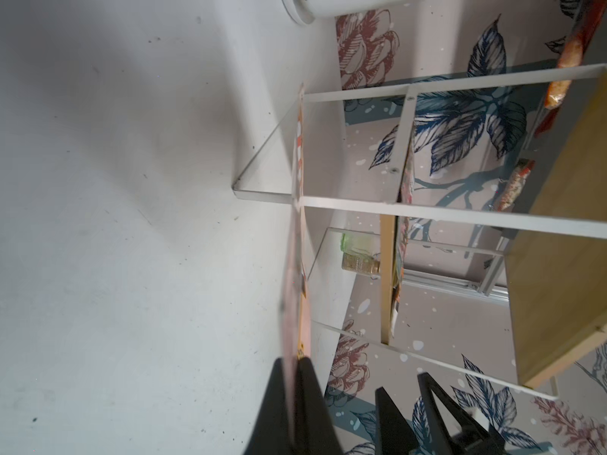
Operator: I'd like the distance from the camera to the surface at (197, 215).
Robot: Roughly 22.7 centimeters.
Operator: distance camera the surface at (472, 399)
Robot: About 73.9 centimeters from the camera.
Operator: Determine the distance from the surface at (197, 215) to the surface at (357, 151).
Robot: 57.5 centimeters or so.
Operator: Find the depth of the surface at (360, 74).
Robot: Around 57.3 centimeters.
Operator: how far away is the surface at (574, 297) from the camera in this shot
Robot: It's 26.0 centimeters away.
